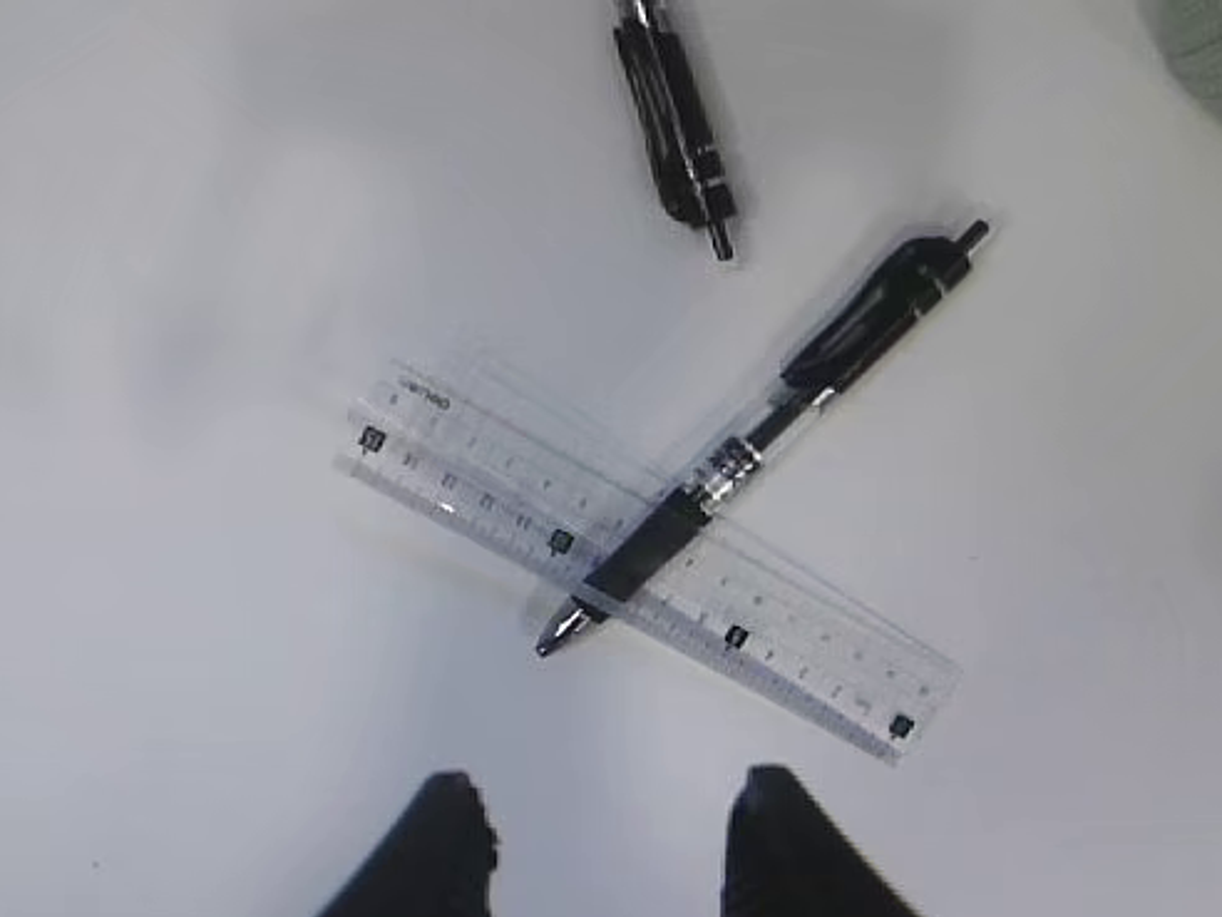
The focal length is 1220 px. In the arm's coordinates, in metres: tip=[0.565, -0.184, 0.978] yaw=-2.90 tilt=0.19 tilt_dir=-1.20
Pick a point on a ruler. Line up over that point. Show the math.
Ruler: at (460, 453)
Where the gripper would land: (602, 475)
Offset right in the picture ~ -0.033 m
Offset up in the picture ~ 0.007 m
Picture right, in the arm's axes = (cos(yaw), sin(yaw)) = (cos(-2.90), sin(-2.90)) = (-0.971, -0.239)
Picture up, in the arm's axes = (-sin(yaw), cos(yaw)) = (0.239, -0.971)
Move = offset right * picture right + offset up * picture up = -0.033 * (-0.971, -0.239) + 0.007 * (0.239, -0.971) = (0.034, 0.001) m
New position = tip + move = (0.565, -0.184) + (0.034, 0.001) = (0.599, -0.183) m
Distance to move = sqrt(0.034**2 + 0.001**2) = 0.034 m
Already lined up (within 0.02 m)? 0.034 >= 0.02, so no
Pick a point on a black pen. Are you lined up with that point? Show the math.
Black pen: at (922, 272)
Where the gripper would land: (602, 475)
Offset right in the picture ~ 0.074 m
Offset up in the picture ~ 0.049 m
Picture right, in the arm's axes = (cos(yaw), sin(yaw)) = (cos(-2.90), sin(-2.90)) = (-0.971, -0.239)
Picture up, in the arm's axes = (-sin(yaw), cos(yaw)) = (0.239, -0.971)
Move = offset right * picture right + offset up * picture up = 0.074 * (-0.971, -0.239) + 0.049 * (0.239, -0.971) = (-0.060, -0.065) m
New position = tip + move = (0.565, -0.184) + (-0.060, -0.065) = (0.505, -0.249) m
Distance to move = sqrt((-0.060)**2 + (-0.065)**2) = 0.088 m
Lined up (within 0.02 m)? 0.088 >= 0.02, so no
